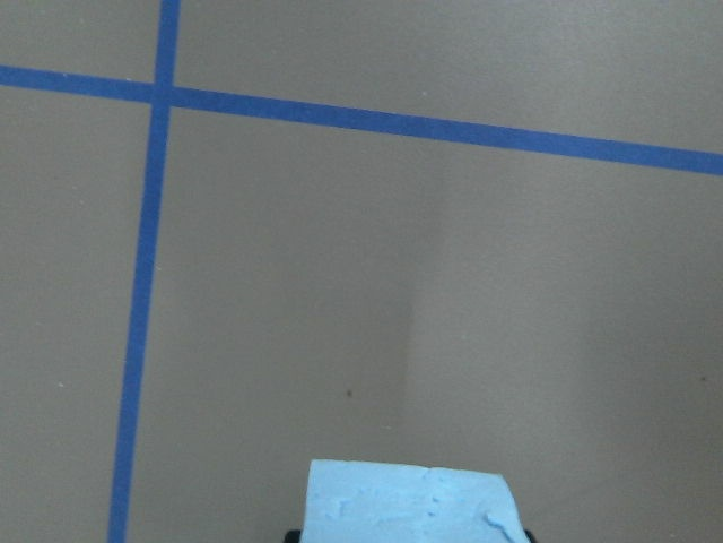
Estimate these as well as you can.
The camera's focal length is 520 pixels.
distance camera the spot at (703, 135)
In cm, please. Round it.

about 25 centimeters

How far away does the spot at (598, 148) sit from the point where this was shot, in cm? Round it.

about 25 centimeters

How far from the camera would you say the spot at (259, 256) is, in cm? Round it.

about 26 centimeters

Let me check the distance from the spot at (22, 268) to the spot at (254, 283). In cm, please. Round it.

about 12 centimeters

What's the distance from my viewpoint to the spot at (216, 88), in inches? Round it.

about 10 inches

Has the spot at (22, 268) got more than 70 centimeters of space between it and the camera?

no

